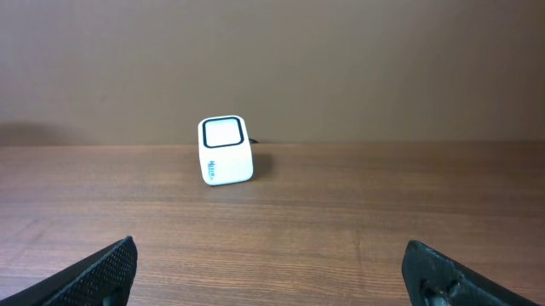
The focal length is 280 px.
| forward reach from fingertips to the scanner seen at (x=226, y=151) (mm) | 357 |
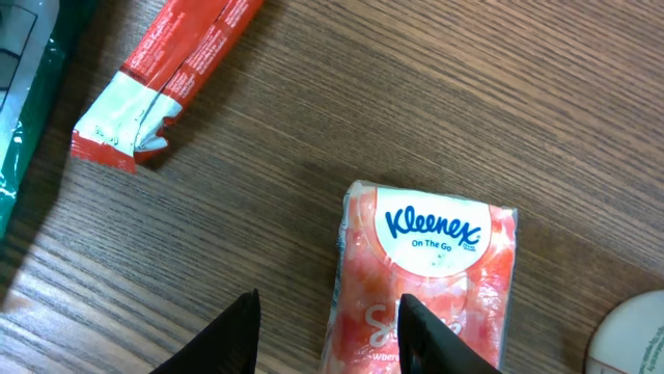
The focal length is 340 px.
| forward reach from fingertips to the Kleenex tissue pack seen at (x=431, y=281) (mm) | 8 |
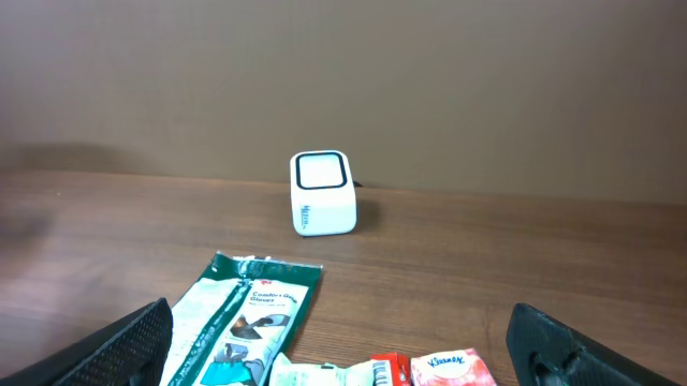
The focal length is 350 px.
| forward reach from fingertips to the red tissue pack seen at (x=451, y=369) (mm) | 119 |
